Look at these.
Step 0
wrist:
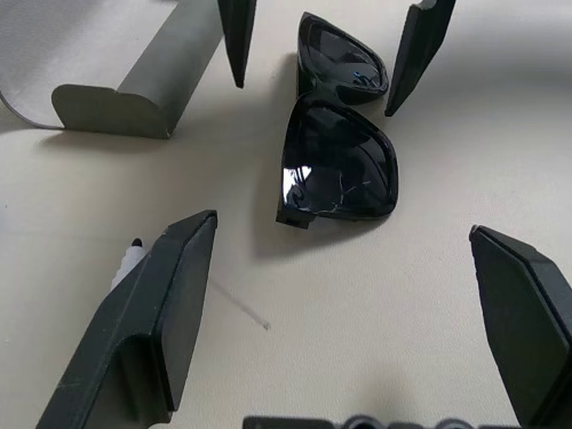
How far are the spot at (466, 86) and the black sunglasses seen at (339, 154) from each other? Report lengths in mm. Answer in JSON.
{"result_mm": 97}
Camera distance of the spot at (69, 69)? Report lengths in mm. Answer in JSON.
{"result_mm": 263}
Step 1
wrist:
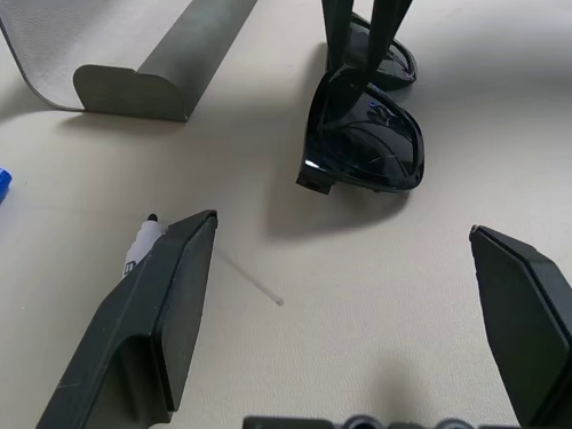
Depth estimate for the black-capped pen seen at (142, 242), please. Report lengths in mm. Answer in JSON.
{"result_mm": 167}
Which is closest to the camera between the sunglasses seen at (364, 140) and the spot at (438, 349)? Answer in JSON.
{"result": "spot at (438, 349)"}
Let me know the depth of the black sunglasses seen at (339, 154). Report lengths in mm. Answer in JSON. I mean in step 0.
{"result_mm": 197}
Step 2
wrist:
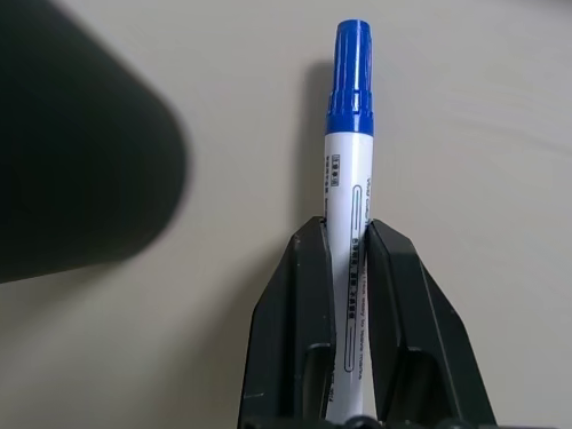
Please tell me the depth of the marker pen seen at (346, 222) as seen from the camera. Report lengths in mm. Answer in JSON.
{"result_mm": 117}
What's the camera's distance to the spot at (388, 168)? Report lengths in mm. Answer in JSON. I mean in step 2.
{"result_mm": 135}
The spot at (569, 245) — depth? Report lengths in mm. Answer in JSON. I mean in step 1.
{"result_mm": 165}
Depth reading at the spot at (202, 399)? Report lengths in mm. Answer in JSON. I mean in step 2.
{"result_mm": 140}
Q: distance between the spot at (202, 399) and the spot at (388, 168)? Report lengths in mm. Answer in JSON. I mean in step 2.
{"result_mm": 91}
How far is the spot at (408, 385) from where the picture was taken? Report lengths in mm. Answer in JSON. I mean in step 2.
{"result_mm": 85}
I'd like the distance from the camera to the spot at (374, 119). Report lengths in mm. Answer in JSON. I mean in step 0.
{"result_mm": 228}
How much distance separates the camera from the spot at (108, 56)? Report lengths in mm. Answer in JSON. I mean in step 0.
{"result_mm": 279}
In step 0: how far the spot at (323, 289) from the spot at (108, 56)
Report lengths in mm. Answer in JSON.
{"result_mm": 209}
